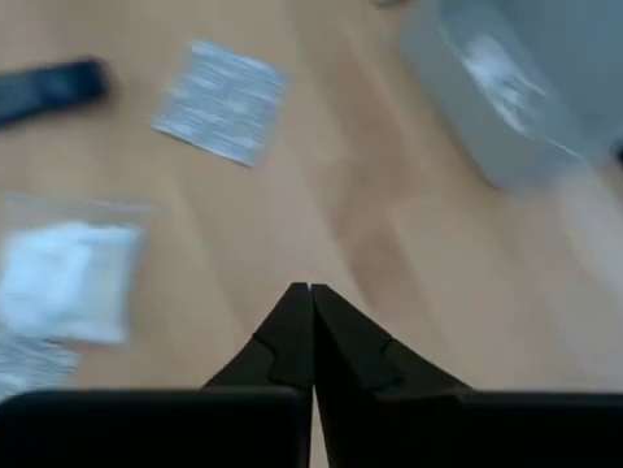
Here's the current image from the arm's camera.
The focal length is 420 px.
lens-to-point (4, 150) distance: 11.1 inches
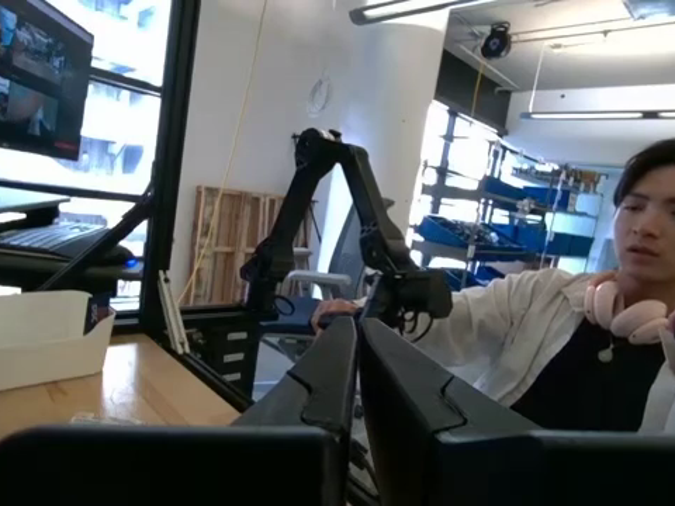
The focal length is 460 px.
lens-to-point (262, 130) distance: 133.3 inches
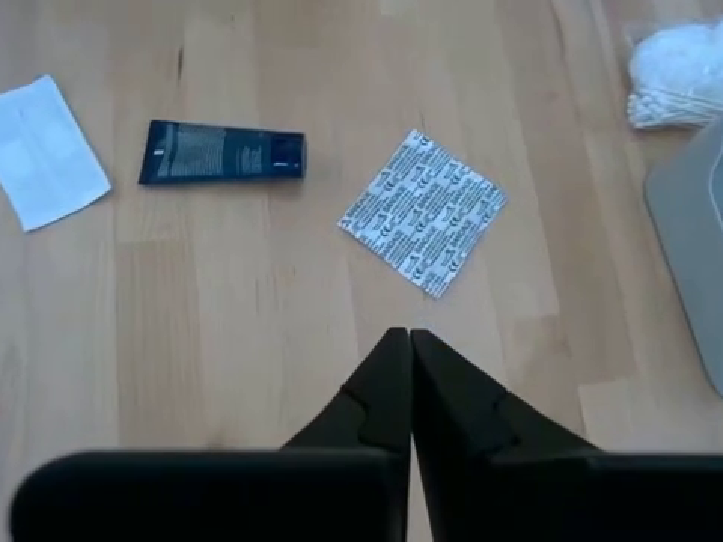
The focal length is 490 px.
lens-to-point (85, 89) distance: 12.5 inches
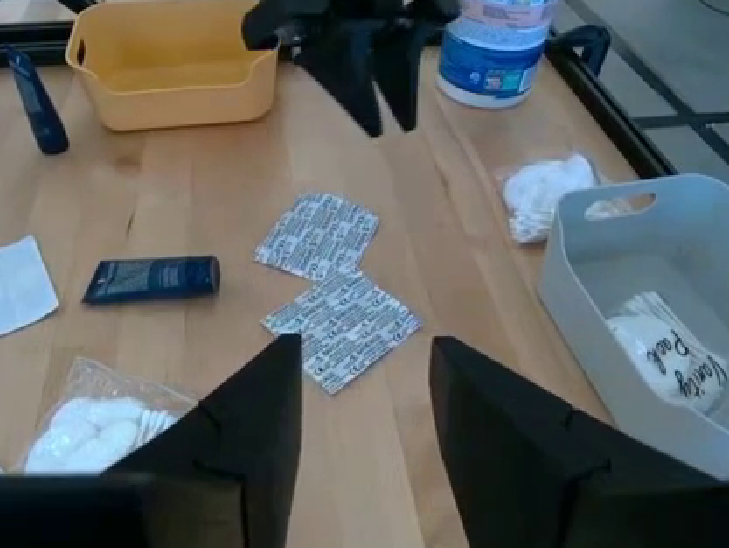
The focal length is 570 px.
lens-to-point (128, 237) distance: 18.4 inches
